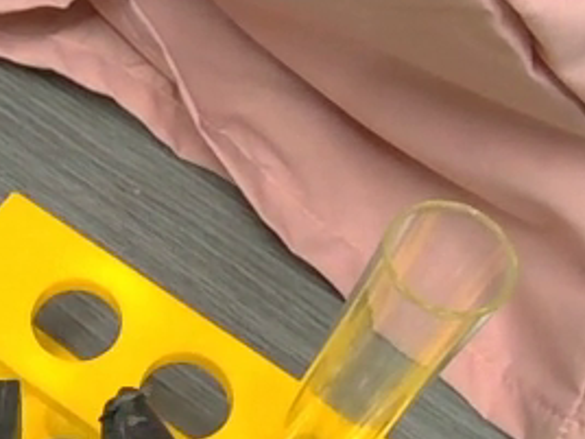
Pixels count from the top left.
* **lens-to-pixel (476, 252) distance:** 14.9 cm.
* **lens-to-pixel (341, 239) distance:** 34.4 cm.
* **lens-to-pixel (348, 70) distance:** 33.2 cm.
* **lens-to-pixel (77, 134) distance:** 35.3 cm.
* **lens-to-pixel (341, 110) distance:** 36.7 cm.
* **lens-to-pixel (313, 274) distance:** 34.5 cm.
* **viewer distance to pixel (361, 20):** 27.6 cm.
